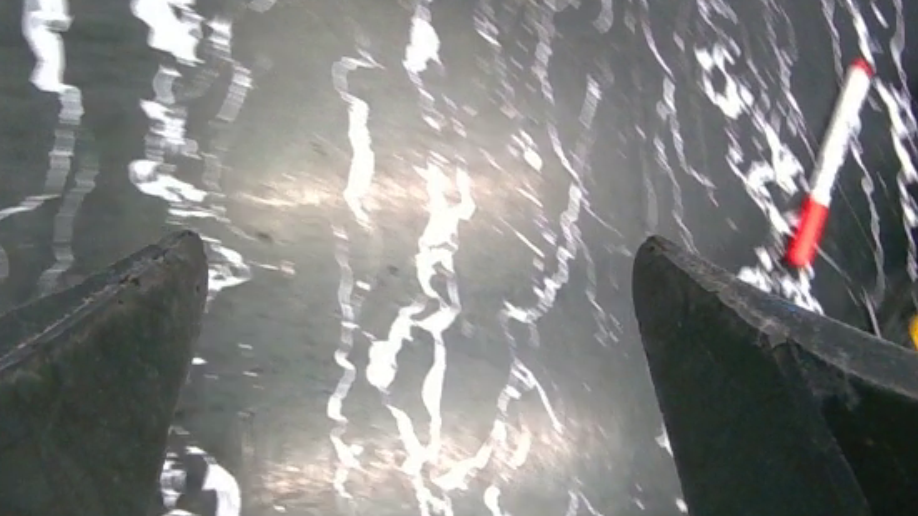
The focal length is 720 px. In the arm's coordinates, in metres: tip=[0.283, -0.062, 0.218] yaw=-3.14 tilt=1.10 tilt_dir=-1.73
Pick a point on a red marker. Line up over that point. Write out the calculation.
Red marker: pixel (860, 72)
Spot straight below the gripper: (294, 277)
Offset right in the picture: about 0.347 m
Offset up in the picture: about 0.132 m
Picture right, in the arm's axes = (cos(yaw), sin(yaw)) = (cos(-3.14), sin(-3.14)) = (-1.000, -0.002)
Picture up, in the arm's axes = (-sin(yaw), cos(yaw)) = (0.002, -1.000)
Move = offset right * picture right + offset up * picture up = 0.347 * (-1.000, -0.002) + 0.132 * (0.002, -1.000) = (-0.347, -0.133) m
Target = tip + move = (0.283, -0.062) + (-0.347, -0.133) = (-0.064, -0.195) m
Distance to move = sqrt((-0.347)^2 + (-0.133)^2) = 0.372 m
Lined up to begin with (within 0.02 m)? 0.372 >= 0.02, so no
